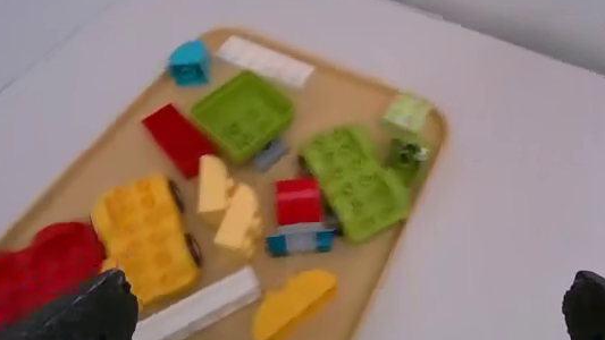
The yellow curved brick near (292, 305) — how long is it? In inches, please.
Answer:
2.4
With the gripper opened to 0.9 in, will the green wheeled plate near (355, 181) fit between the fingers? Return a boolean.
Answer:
False
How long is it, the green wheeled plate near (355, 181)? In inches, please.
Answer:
3.7
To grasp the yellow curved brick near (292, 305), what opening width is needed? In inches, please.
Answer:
0.9
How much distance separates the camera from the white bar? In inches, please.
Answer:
10.8
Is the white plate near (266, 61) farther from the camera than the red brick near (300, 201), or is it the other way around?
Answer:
white plate
